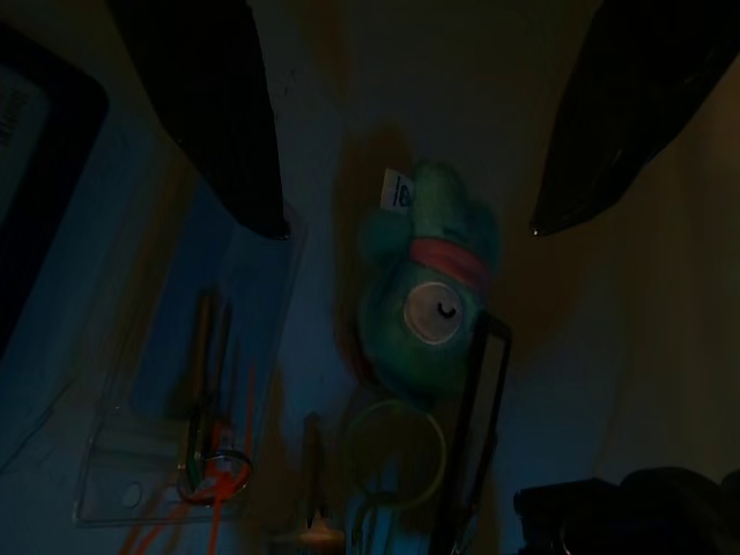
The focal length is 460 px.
**Question:** From the camera, how far is pixel (331, 511)?
**Answer:** 17.6 cm

**Question:** how far pixel (331, 511) from pixel (304, 303)
**Answer:** 8.1 cm

**Question:** How far into the scene is pixel (539, 224), counting from the camera?
**Answer:** 10.1 cm

**Question:** Can you tell how far pixel (304, 303) is from the camera?
**Answer:** 18.1 cm

